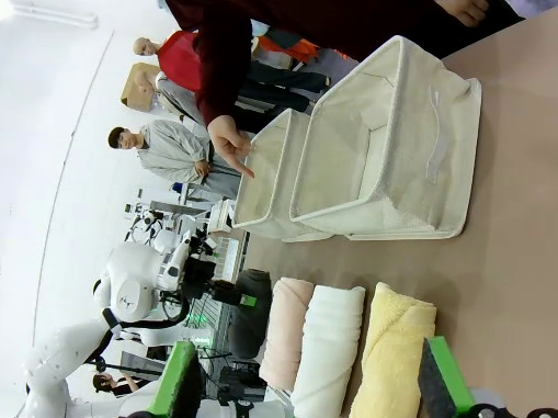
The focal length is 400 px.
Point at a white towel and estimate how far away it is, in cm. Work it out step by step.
Location: (334, 314)
Edges: (303, 349), (355, 358)
Span in pixels = √((355 − 303)² + (358 − 349)²) = 53 px
True span ≈ 7.9 cm
Distance from the camera = focal length × true span ÷ span in pixels = 400 × 7.9 ÷ 53 = 59.6 cm
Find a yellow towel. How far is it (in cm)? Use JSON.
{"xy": [386, 403], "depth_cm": 42.2}
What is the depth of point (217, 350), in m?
2.05
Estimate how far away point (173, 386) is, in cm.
10.8
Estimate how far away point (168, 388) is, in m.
0.11
